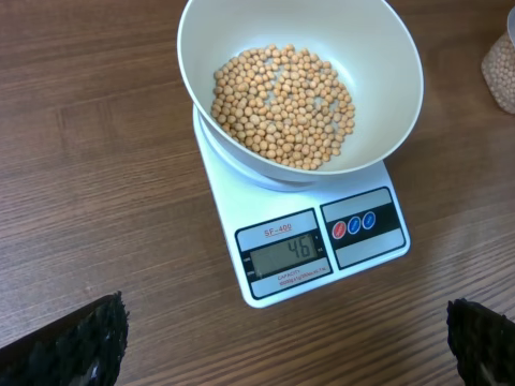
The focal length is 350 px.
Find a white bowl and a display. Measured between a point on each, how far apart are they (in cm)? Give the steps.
White bowl: at (351, 30), depth ≈ 28.3 cm
Display: at (293, 251), depth ≈ 27.5 cm
Difference across the image ≈ 18.5 cm
Depth difference = 28.3 − 27.5 = 0.8 cm
Distance = √(difference across the image² + depth difference²) = √(18.5² + 0.8²) = 18.5 cm
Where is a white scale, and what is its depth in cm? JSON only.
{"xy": [310, 234], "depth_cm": 28.1}
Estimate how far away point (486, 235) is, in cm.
34.2
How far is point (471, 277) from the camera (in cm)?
32.5
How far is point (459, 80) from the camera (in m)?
0.392
